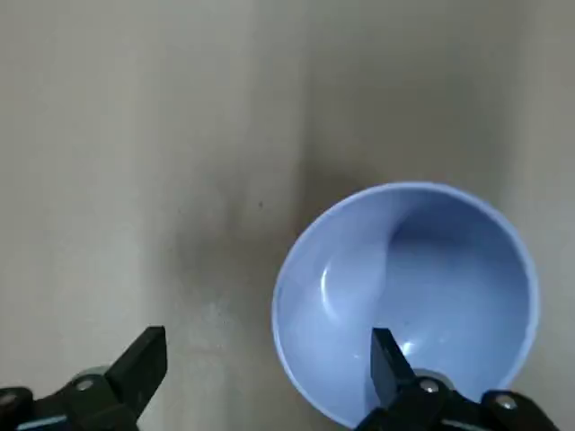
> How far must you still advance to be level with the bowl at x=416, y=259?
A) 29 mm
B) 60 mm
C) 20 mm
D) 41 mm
B)
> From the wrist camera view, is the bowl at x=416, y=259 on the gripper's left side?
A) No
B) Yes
A)
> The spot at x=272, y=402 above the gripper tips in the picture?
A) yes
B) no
B)
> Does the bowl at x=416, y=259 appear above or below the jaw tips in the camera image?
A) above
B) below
A)
